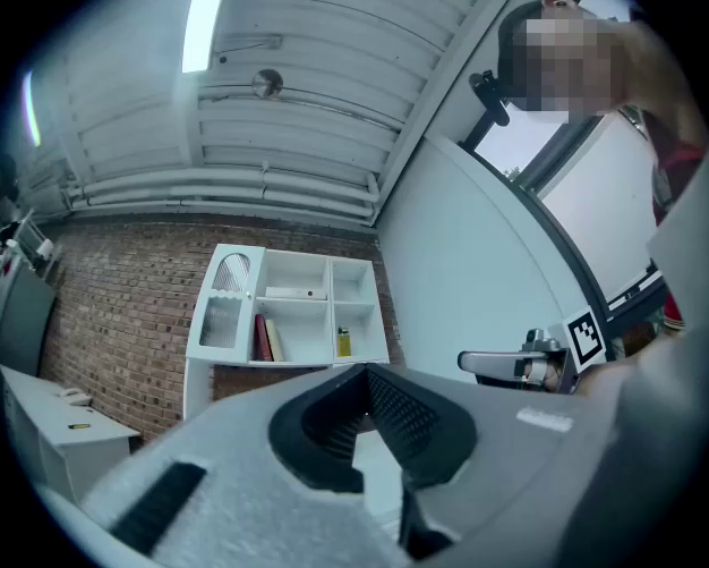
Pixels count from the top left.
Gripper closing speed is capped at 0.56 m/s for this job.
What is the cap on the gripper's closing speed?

The gripper's closing speed is capped at 0.56 m/s.

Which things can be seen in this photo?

There is a white cabinet, some books, a yellow item on a shelf, a white table, ceiling pipes, a window and a person.

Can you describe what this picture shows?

A wide-angle view past a dark gripper shows a room with a brick wall, a white shelf cabinet holding a few items, and a person at the right.

Which is the closer of the two, pixel (x=322, y=310) or pixel (x=408, y=242)? Format: JSON

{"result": "pixel (x=322, y=310)"}

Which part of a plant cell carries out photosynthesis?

The chloroplast

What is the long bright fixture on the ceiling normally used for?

Lighting the room

depth from camera for pixel (x=342, y=288)
Report lengths in metres. Format: JSON

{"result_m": 1.28}

How far is the yellow bottle at (x=343, y=341) from where the picture was taken (metres)? Format: JSON

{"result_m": 0.91}

